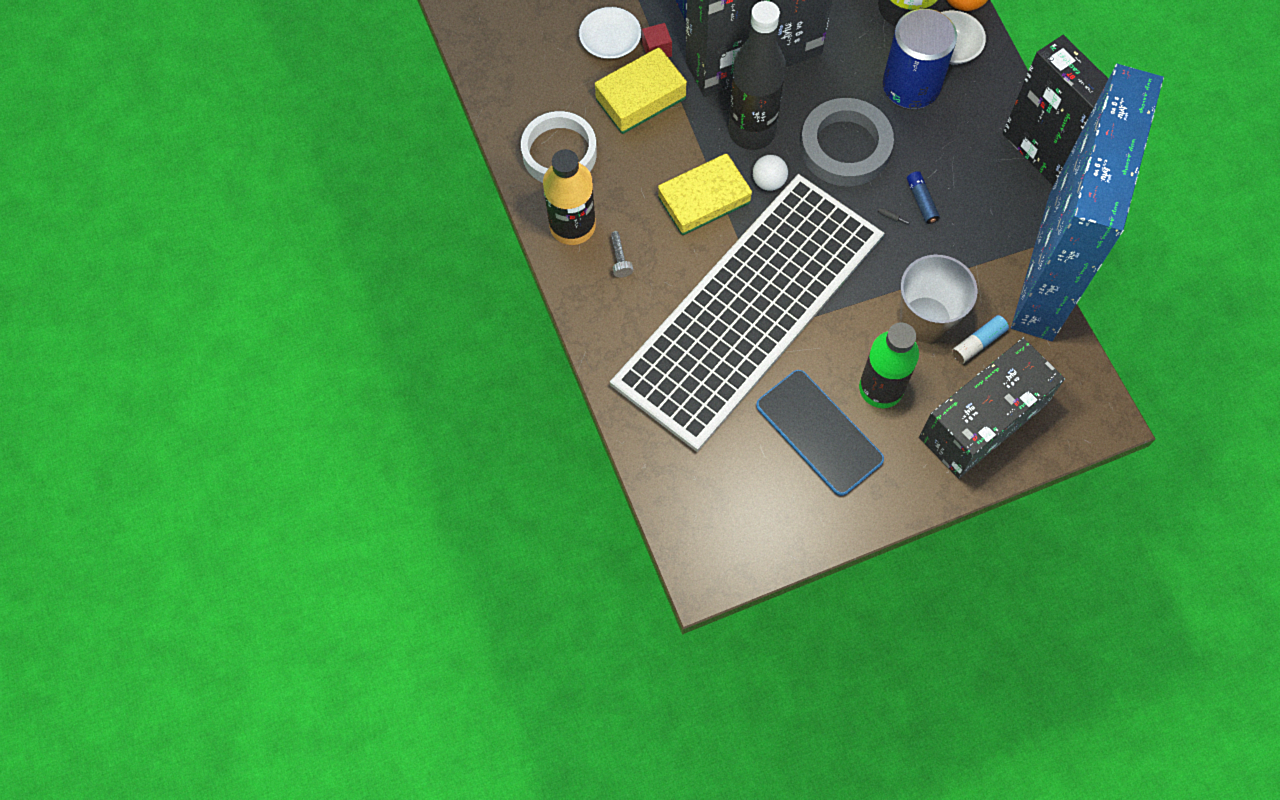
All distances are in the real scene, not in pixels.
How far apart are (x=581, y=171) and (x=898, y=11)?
0.497 metres

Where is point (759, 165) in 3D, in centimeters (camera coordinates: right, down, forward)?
(14.4, -28.3, 166.1)

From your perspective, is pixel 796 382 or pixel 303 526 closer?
pixel 796 382

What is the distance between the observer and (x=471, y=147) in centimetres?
260.7

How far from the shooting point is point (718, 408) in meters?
1.565

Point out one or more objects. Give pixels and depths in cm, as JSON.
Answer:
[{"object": "battery", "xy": [980, 339], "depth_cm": 159.0}, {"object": "box", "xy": [990, 407], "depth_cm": 149.6}]

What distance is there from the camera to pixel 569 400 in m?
2.411

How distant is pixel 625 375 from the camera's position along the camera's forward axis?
158.2cm

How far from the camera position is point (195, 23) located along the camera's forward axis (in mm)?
2723

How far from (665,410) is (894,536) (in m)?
0.292

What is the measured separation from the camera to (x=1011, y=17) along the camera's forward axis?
106.44 inches

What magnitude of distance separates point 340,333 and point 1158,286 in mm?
1475

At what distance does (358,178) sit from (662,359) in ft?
3.933

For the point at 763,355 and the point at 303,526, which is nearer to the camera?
the point at 763,355

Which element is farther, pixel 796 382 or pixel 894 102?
pixel 894 102

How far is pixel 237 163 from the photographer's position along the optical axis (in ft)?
8.532

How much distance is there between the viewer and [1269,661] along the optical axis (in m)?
2.225

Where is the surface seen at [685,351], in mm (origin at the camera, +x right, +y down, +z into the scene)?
(53, -56, 1596)
